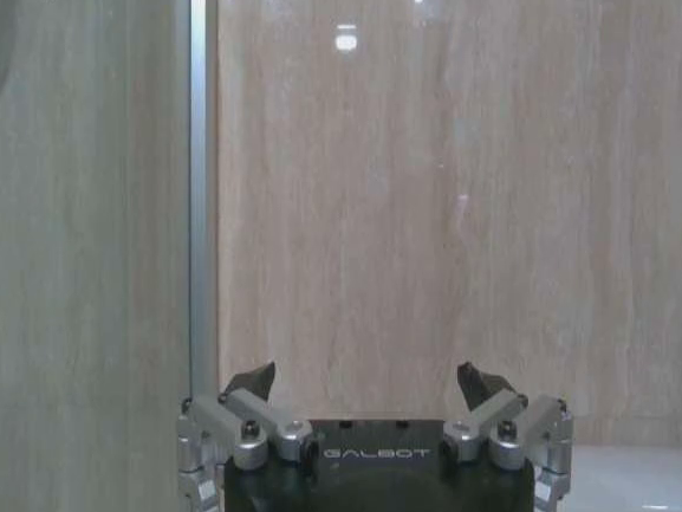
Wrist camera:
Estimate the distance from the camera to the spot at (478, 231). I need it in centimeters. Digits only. 58
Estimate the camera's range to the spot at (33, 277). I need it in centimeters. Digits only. 59
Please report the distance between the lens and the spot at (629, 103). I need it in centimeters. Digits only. 58
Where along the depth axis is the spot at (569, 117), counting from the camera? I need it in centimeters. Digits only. 58
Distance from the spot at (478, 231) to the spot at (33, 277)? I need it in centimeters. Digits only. 68
